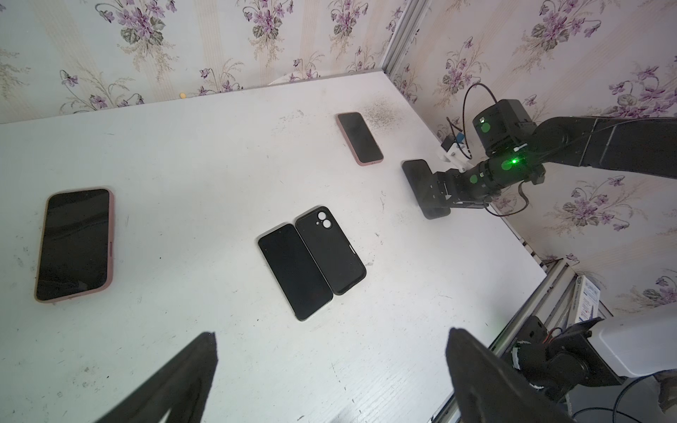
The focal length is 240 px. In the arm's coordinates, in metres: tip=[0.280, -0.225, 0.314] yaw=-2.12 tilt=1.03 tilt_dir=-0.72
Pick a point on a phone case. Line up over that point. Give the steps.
Phone case: pixel (339, 263)
Where the gripper would land: (278, 356)
Error right in the image ≈ 0.093 m
Error up in the image ≈ 0.138 m
Image right, in the arm's axes = (cos(yaw), sin(yaw)) = (cos(-2.12), sin(-2.12)) = (-0.522, -0.853)
Image up, in the arm's axes = (-sin(yaw), cos(yaw)) = (0.853, -0.522)
Move = error right × image right + error up × image up = 0.093 × (-0.522, -0.853) + 0.138 × (0.853, -0.522) = (0.069, -0.151) m
Target = tip + move = (0.280, -0.225) + (0.069, -0.151) = (0.349, -0.376) m
Distance to move = √(0.069² + (-0.151)²) = 0.166 m
Lined up before the move (within 0.02 m)? 0.166 ≥ 0.02, so no
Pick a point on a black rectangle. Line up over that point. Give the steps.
Black rectangle: pixel (294, 269)
Where the gripper would land: (278, 356)
Error right in the image ≈ 0.012 m
Error up in the image ≈ 0.120 m
Image right, in the arm's axes = (cos(yaw), sin(yaw)) = (cos(-2.12), sin(-2.12)) = (-0.522, -0.853)
Image up, in the arm's axes = (-sin(yaw), cos(yaw)) = (0.853, -0.522)
Move = error right × image right + error up × image up = 0.012 × (-0.522, -0.853) + 0.120 × (0.853, -0.522) = (0.096, -0.073) m
Target = tip + move = (0.280, -0.225) + (0.096, -0.073) = (0.376, -0.298) m
Distance to move = √(0.096² + (-0.073)²) = 0.121 m
Lined up before the move (within 0.02 m)? 0.121 ≥ 0.02, so no
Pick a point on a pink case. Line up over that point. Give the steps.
Pink case: pixel (111, 216)
Where the gripper would land: (278, 356)
Error right in the image ≈ -0.271 m
Error up in the image ≈ 0.172 m
Image right, in the arm's axes = (cos(yaw), sin(yaw)) = (cos(-2.12), sin(-2.12)) = (-0.522, -0.853)
Image up, in the arm's axes = (-sin(yaw), cos(yaw)) = (0.853, -0.522)
Move = error right × image right + error up × image up = -0.271 × (-0.522, -0.853) + 0.172 × (0.853, -0.522) = (0.288, 0.141) m
Target = tip + move = (0.280, -0.225) + (0.288, 0.141) = (0.568, -0.084) m
Distance to move = √(0.288² + 0.141²) = 0.321 m
Lined up before the move (within 0.02 m)? 0.321 ≥ 0.02, so no
